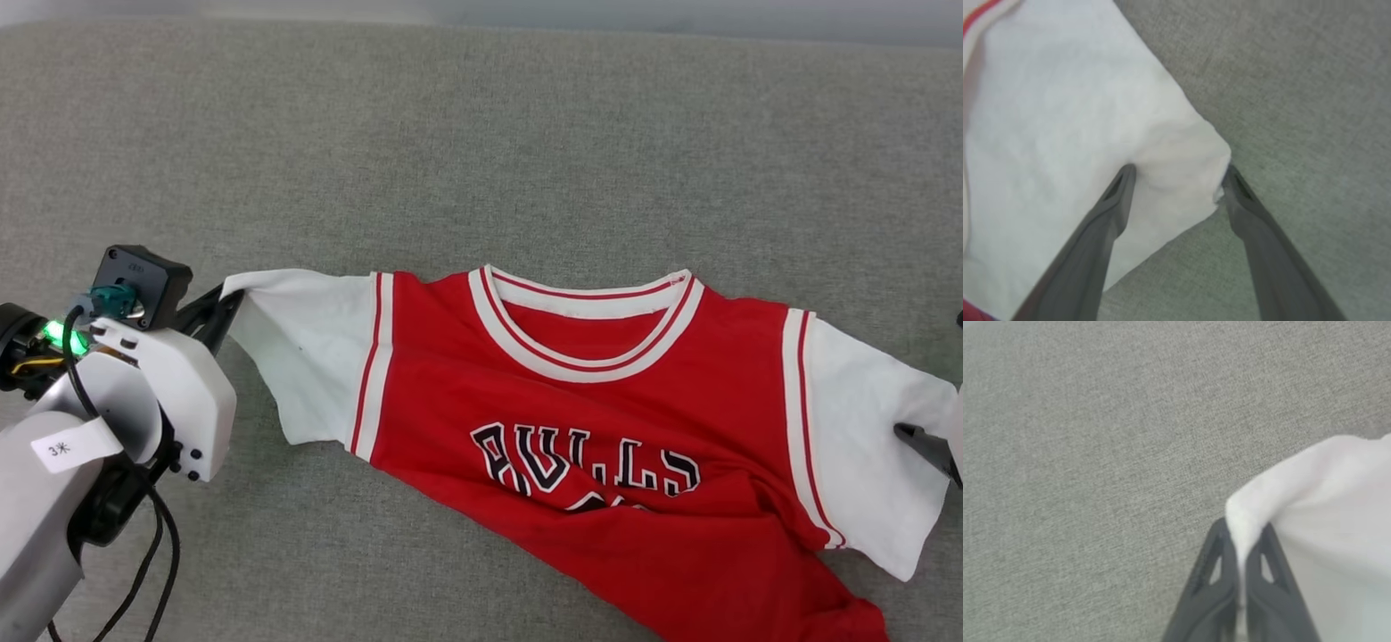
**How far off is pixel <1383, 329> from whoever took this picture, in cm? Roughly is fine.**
Depth: 20 cm.

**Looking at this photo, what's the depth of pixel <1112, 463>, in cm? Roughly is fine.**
I'd say 22 cm.

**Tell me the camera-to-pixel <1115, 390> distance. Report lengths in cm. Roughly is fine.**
About 25 cm.

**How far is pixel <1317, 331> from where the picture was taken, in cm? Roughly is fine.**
About 22 cm from the camera.

